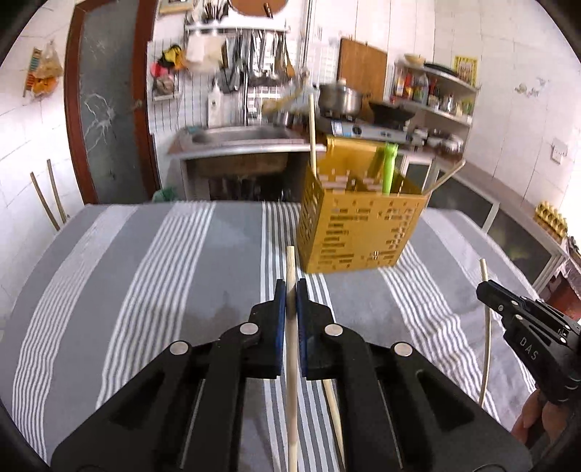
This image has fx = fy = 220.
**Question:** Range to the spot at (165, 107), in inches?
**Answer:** Maybe 40.2 in.

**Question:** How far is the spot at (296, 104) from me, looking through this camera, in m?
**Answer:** About 1.268 m.

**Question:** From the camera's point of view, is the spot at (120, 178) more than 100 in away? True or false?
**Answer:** False

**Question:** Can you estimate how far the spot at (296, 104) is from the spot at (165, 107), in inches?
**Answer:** Just about 32.2 in.

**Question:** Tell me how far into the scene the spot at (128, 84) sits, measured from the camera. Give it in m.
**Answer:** It's about 0.838 m away.

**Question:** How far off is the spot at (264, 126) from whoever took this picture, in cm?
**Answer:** 117.2 cm or so.

